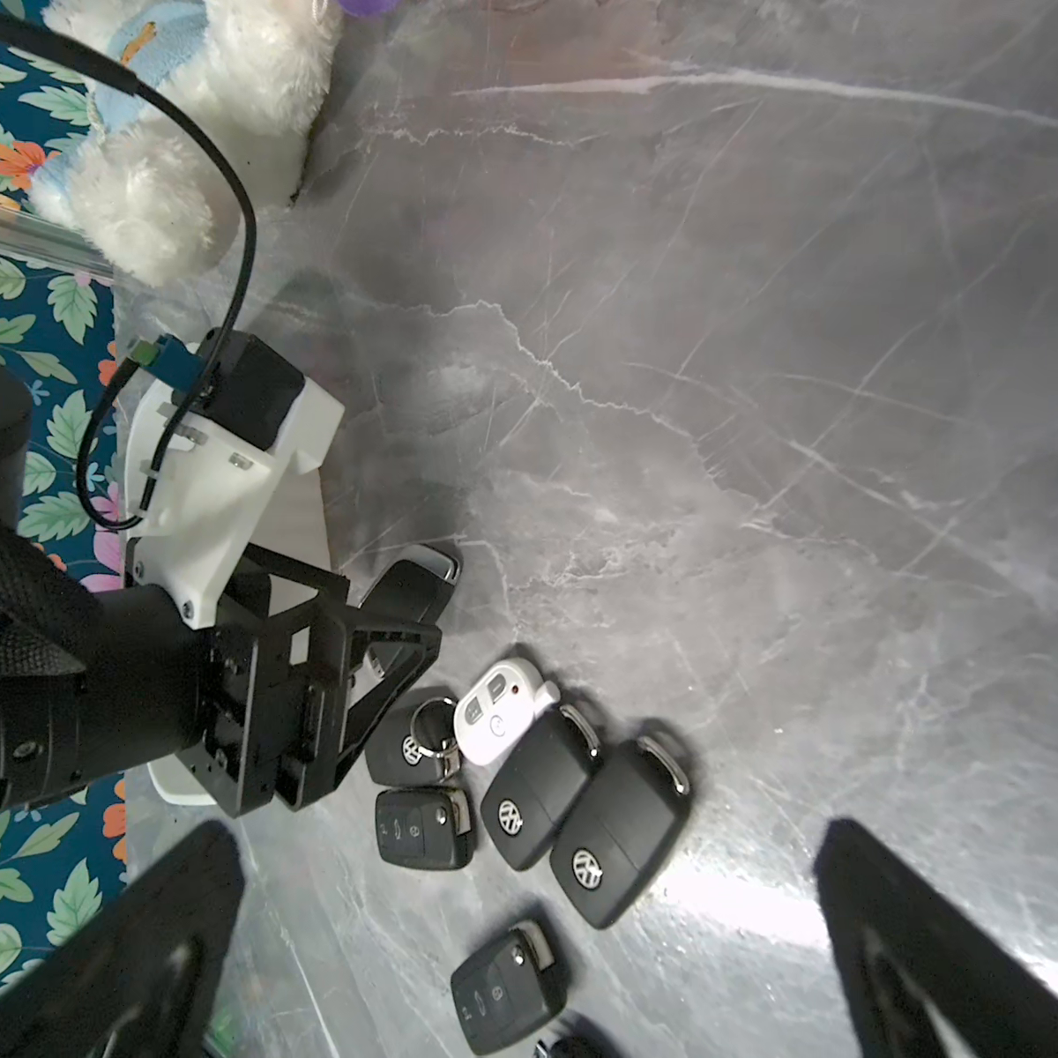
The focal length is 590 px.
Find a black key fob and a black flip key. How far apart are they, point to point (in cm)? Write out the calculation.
Black key fob: pixel (628, 817), depth ≈ 20.8 cm
Black flip key: pixel (510, 994), depth ≈ 24.1 cm
Difference across the image ≈ 9.2 cm
Depth difference = 24.1 - 20.8 = 3.3 cm
Total distance = sqrt(difference across the image^2 + depth difference^2) = sqrt(9.2^2 + 3.3^2) = 9.8 cm
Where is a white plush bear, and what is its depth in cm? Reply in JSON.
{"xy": [234, 56], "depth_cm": 29.0}
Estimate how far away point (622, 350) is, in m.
0.230
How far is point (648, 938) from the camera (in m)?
0.219
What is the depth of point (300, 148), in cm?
37.0
